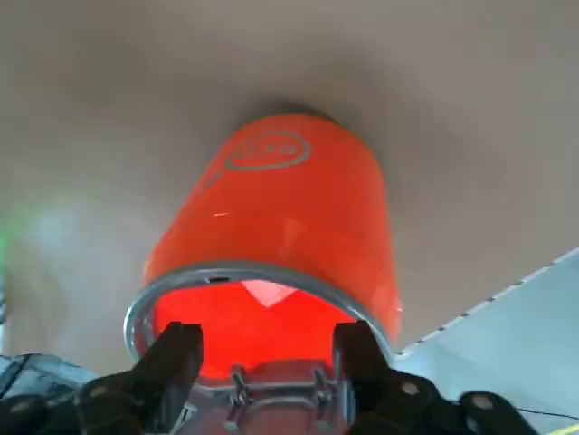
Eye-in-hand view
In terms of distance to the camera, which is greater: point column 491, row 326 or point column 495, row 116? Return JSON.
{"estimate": "point column 491, row 326"}
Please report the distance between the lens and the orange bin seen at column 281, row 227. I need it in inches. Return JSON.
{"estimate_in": 7.3}
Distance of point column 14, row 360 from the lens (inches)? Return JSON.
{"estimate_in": 72.0}
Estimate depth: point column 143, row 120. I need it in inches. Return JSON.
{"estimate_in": 13.7}
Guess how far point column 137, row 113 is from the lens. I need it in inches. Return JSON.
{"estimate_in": 13.6}
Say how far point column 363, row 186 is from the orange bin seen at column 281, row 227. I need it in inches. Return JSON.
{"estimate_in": 3.8}
